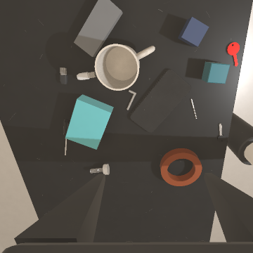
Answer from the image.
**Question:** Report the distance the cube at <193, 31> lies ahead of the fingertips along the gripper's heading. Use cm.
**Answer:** 25.1 centimetres

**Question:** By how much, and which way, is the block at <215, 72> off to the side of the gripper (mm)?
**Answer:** right by 139 millimetres

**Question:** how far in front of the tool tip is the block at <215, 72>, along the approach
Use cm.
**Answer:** 25.1 centimetres

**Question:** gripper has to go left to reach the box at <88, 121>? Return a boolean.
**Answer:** true

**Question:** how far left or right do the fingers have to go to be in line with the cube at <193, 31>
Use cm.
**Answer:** right by 8.6 centimetres

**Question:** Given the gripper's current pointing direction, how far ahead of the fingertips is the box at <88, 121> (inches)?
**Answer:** 9.7 inches

